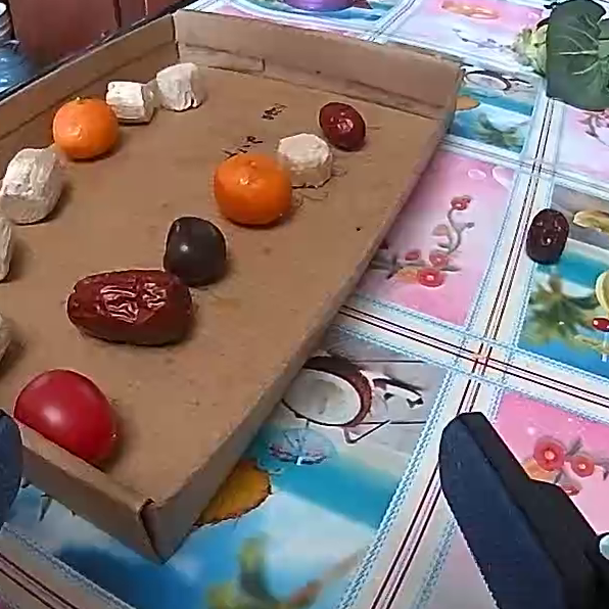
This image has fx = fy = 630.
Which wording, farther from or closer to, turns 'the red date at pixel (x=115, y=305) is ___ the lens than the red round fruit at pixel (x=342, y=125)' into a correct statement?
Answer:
Closer to.
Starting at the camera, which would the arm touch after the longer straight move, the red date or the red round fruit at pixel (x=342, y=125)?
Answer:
The red round fruit.
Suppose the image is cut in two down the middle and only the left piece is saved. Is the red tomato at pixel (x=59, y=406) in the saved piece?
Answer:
Yes.
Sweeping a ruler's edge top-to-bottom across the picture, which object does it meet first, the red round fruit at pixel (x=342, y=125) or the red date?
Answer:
The red round fruit.
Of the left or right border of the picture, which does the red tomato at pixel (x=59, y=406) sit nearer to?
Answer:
Left.
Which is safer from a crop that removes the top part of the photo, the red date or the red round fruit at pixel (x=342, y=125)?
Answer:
The red date.
